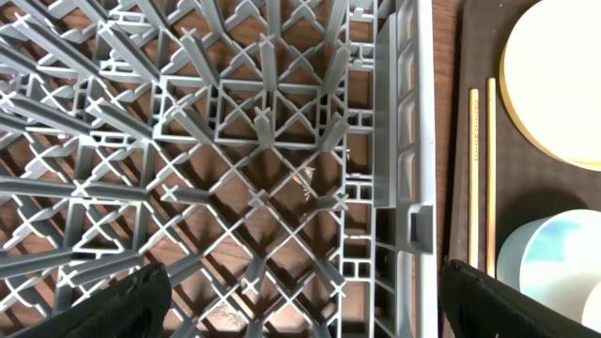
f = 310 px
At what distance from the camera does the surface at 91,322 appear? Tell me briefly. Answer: Along the camera's viewing axis, the surface at 91,322 is 2.5 inches out.
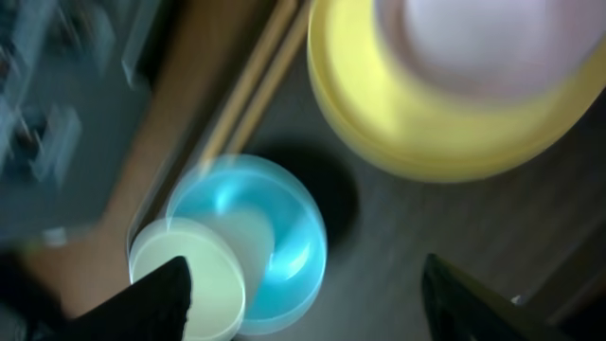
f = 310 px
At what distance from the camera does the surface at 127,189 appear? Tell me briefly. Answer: Along the camera's viewing axis, the surface at 127,189 is 11.3 inches out.
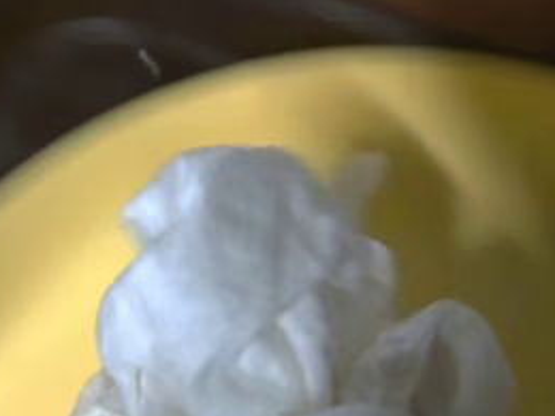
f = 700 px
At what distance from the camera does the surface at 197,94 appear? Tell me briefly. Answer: Along the camera's viewing axis, the surface at 197,94 is 4.7 inches out.
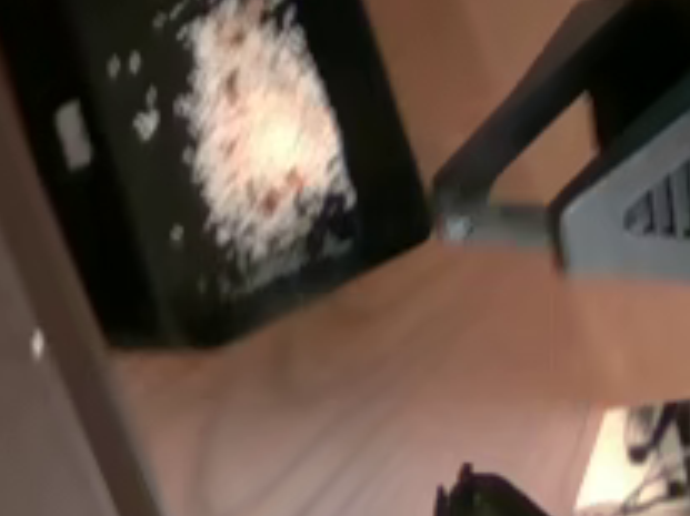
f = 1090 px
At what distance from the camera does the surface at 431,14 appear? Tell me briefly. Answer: Along the camera's viewing axis, the surface at 431,14 is 33.1 inches out.
